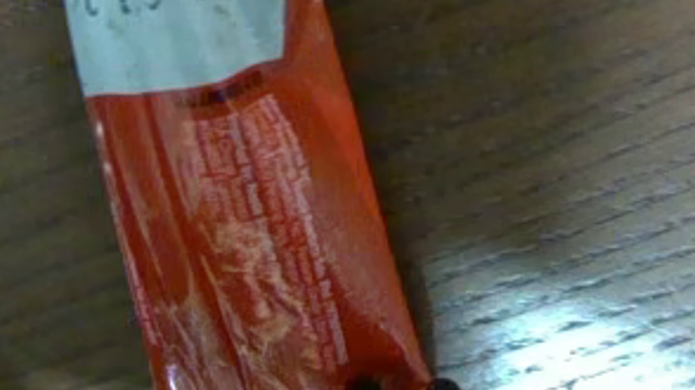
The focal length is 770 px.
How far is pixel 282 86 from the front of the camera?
0.078 m

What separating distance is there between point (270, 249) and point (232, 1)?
26 millimetres

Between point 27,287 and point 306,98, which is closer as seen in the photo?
point 306,98

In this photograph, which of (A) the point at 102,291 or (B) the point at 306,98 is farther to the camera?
(A) the point at 102,291

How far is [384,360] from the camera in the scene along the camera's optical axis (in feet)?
0.289

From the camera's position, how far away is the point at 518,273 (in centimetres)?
9.6

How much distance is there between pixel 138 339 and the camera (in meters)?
0.102

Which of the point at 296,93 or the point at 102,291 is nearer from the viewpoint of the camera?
the point at 296,93

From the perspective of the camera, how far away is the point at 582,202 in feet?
0.306

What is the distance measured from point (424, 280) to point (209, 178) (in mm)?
32

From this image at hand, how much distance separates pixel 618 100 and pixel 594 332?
0.098ft

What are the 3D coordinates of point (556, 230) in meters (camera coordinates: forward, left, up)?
(0.094, -0.026, -0.004)

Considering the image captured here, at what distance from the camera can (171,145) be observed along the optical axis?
0.079 m

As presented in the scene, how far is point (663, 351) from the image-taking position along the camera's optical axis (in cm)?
9.8

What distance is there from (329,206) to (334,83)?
1.3 cm

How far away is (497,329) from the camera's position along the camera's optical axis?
99mm

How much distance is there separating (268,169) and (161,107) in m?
0.012

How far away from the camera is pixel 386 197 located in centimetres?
9.4

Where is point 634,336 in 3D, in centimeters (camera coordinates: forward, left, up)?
(9.8, -3.7, -1.8)

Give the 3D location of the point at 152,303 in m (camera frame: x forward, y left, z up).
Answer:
(0.087, 0.021, -0.012)
